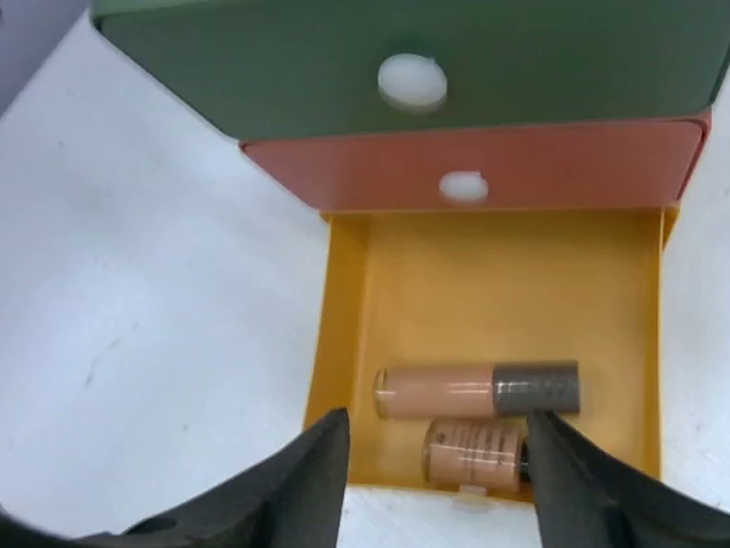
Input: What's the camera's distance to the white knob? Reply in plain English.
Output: Somewhere near 16.0 centimetres.
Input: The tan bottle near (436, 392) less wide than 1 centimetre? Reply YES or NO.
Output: NO
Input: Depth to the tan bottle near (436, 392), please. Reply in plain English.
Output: Maybe 31.2 centimetres.
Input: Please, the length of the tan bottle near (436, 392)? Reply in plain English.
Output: 11.7 centimetres or so.
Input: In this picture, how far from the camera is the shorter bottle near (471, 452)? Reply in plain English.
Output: It's about 29.2 centimetres away.
